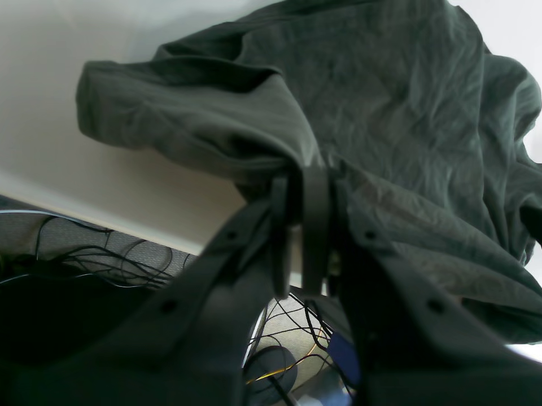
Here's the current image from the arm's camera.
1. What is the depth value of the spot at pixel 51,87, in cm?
about 23.4 centimeters
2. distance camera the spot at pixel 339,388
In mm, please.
about 1226 millimeters
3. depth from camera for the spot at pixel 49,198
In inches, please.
about 9.3 inches
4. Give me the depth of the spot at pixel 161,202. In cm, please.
about 26.0 centimeters
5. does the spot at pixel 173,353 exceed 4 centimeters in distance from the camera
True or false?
true
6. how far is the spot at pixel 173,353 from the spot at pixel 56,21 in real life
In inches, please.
about 10.6 inches
